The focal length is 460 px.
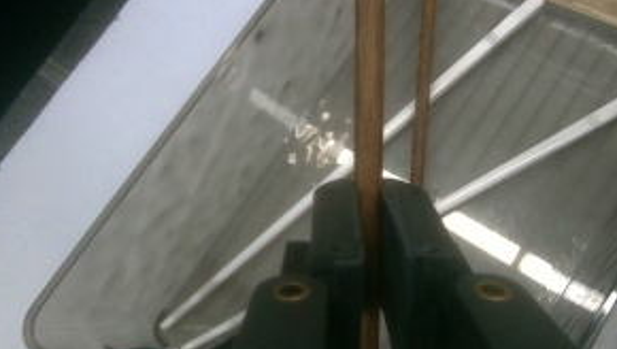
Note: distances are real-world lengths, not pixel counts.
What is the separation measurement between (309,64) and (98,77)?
0.154 meters

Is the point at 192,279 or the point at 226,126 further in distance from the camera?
the point at 192,279

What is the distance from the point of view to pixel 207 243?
0.237m

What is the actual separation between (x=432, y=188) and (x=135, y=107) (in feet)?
0.608

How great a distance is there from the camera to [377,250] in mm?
92

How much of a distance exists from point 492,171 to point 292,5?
11.4 centimetres

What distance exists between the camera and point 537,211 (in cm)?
19.9

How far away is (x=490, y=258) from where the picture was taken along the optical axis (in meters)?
0.199

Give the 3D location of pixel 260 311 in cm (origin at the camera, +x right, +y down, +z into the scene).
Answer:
(-0.7, 1.9, 6.5)

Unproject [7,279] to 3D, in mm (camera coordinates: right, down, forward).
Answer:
(-174, 61, 272)

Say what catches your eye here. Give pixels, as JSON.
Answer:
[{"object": "brown wooden chopstick", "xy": [369, 88]}]

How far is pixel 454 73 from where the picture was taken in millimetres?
226

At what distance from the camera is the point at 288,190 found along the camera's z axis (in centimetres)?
23.7

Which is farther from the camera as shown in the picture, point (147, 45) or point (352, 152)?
point (147, 45)

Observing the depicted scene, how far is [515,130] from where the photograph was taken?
8.40 inches

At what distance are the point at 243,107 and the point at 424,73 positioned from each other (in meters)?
0.091

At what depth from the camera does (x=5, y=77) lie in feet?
3.804
